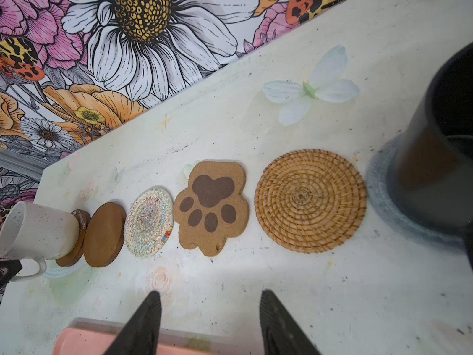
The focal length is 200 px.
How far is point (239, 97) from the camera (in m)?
0.310
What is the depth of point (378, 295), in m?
0.163
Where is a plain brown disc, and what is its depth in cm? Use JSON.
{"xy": [104, 240], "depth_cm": 35.2}
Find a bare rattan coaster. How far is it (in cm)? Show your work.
Pixel: (311, 194)
Endpoints: (310, 149), (310, 252)
Apparent size = 252 - 149 = 103 px
Physical size: about 10.4 cm
Distance = focal length * physical size / apparent size = 200 * 10.4 / 103 = 20.2 cm
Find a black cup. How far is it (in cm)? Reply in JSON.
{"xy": [443, 175], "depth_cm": 10.5}
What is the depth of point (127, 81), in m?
0.403
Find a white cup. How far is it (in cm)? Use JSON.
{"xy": [39, 234], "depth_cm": 33.5}
